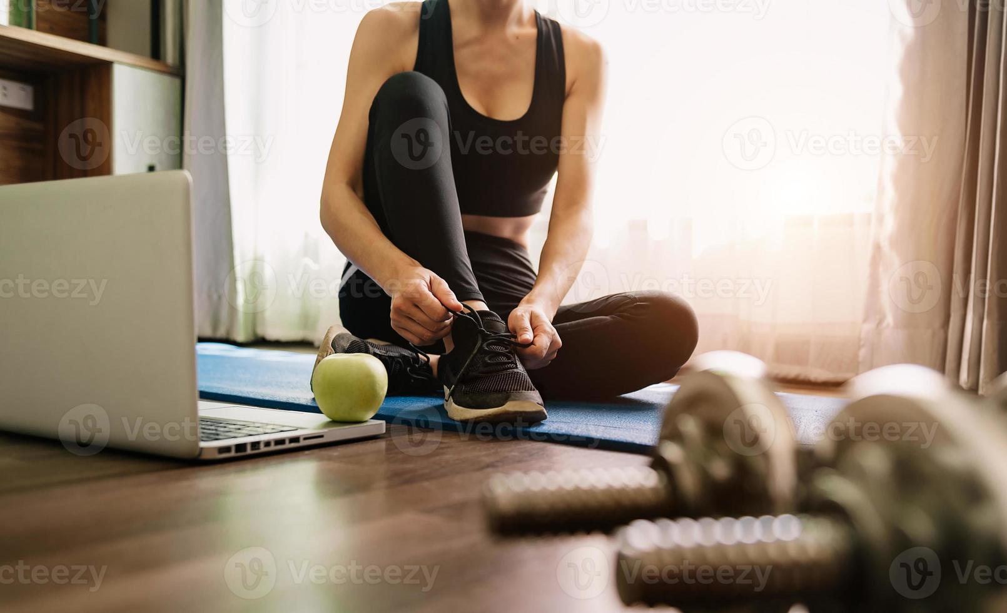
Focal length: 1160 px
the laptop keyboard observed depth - 1.47m
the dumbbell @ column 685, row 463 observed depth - 0.92m
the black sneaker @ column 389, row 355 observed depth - 2.04m
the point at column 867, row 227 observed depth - 2.65m
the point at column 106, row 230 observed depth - 1.33m
